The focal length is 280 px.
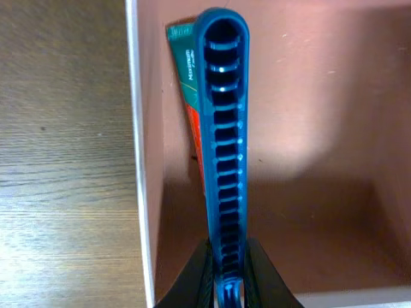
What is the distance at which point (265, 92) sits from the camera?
8.40 inches

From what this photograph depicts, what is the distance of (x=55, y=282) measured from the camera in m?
0.276

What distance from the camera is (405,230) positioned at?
7.64 inches

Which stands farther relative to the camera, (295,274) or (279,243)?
(279,243)

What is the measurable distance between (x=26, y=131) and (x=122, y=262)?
0.461 feet

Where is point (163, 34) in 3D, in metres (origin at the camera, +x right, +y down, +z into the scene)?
(-0.029, -0.083, 0.197)

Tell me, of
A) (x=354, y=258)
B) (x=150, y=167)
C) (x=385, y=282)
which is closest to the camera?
(x=150, y=167)

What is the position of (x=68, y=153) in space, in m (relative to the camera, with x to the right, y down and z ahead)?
(-0.107, 0.000, 0.229)

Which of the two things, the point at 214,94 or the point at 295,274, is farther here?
the point at 295,274

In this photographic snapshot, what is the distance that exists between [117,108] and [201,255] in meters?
0.165

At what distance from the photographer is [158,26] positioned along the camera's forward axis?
19.4cm

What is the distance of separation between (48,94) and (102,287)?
18.7cm

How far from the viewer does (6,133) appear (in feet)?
0.729

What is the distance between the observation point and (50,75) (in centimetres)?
20.8

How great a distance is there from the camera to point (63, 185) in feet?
0.785

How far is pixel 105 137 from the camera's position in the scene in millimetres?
225

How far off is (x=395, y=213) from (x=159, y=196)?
0.187m

